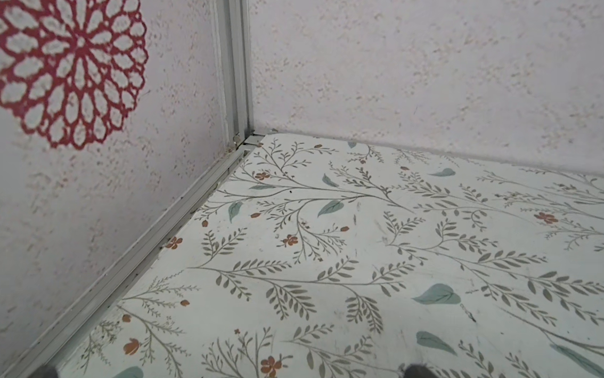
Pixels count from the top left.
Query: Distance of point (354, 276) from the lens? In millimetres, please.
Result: 296 mm
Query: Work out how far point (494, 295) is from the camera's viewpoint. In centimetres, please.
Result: 28.8 cm
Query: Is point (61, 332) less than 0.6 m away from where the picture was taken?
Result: Yes
